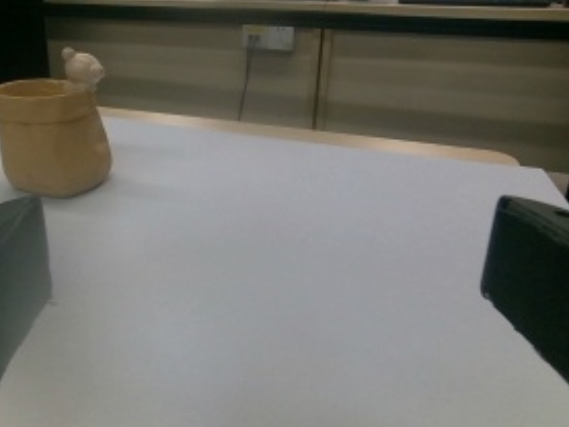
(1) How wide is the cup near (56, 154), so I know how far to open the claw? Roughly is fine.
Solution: 8 centimetres
